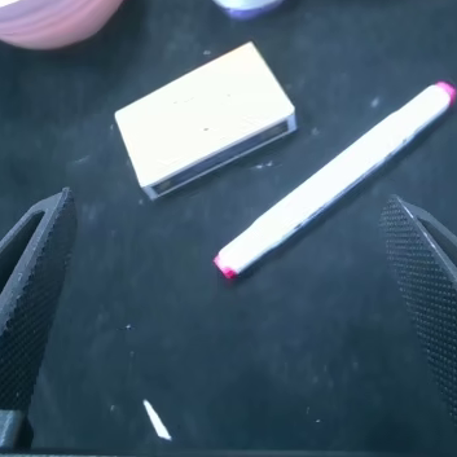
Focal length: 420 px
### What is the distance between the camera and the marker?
8.4 inches

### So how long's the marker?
5.9 inches

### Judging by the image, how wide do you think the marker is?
0.6 inches

